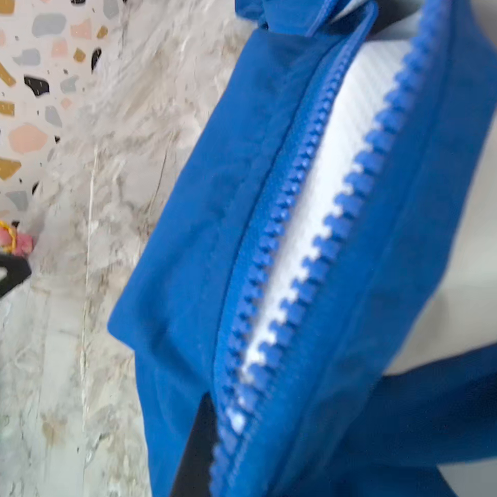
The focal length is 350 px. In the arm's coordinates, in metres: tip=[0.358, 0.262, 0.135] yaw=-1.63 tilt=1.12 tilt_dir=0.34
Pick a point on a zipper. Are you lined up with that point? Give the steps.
Zipper: at (256, 393)
Where the gripper would land if lowered vertically: (371, 412)
Gap right in the picture ≈ 0.027 m, after correcting for the viewing angle (in raw pixels, the point is left of the landing spot)
Gap up in the picture ≈ 0.002 m
Picture right, in the arm's axes = (cos(yaw), sin(yaw)) = (cos(-1.63), sin(-1.63)) = (-0.059, -0.998)
Picture up, in the arm's axes = (-sin(yaw), cos(yaw)) = (0.998, -0.059)
Move = gap right * picture right + gap up * picture up = 0.027 * (-0.059, -0.998) + 0.002 * (0.998, -0.059) = (0.000, -0.027) m
New position = tip + move = (0.358, 0.262) + (0.000, -0.027) = (0.358, 0.235) m
Distance to move = sqrt(0.000^2 + (-0.027)^2) = 0.027 m
Lined up (within 0.02 m)? 0.027 >= 0.02, so no
